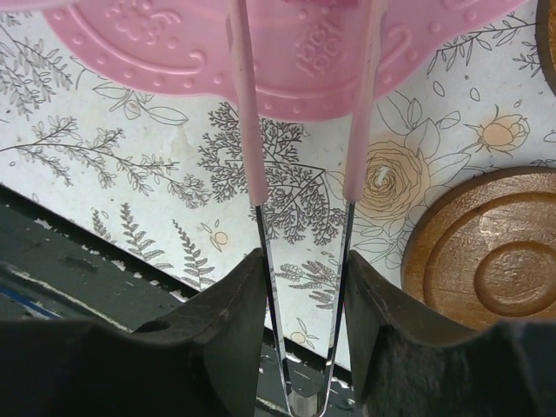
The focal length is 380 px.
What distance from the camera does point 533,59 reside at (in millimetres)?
146

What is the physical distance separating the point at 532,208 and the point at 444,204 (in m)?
0.037

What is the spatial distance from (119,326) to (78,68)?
0.150 meters

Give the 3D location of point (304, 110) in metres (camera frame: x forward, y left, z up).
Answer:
(0.153, -0.011, 0.040)

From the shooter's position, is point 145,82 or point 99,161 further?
point 99,161

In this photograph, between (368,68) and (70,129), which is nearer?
(368,68)

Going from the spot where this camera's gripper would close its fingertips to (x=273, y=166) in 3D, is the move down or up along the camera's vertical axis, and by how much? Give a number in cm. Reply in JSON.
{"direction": "up", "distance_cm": 4.1}

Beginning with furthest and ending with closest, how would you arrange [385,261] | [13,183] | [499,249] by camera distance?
[13,183] > [385,261] > [499,249]

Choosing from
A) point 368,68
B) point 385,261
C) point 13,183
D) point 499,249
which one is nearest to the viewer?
point 368,68

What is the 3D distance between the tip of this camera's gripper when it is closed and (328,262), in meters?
0.050

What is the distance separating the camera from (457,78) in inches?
6.08

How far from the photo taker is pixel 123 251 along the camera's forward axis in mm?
222

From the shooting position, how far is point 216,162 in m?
0.191

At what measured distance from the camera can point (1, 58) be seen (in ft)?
0.651

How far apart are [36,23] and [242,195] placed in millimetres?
127

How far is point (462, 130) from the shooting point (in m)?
0.161

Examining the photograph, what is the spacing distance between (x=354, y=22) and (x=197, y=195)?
0.111 m

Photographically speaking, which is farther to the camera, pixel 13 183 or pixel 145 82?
pixel 13 183

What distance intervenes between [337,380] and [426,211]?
0.112 m

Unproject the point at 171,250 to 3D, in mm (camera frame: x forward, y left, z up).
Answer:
(214, 59, -24)

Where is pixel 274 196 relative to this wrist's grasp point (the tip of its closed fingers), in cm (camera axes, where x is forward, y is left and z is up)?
(4.2, 1.3, 2.6)

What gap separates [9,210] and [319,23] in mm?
202

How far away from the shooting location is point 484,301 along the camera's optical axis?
0.575 ft

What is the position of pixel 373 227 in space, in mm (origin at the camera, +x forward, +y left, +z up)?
(184, -48, -9)

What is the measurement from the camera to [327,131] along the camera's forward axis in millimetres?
174

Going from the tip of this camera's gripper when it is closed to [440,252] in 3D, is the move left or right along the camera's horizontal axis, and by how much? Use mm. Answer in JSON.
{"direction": "right", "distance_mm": 65}

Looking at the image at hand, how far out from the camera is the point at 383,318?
7.9 centimetres
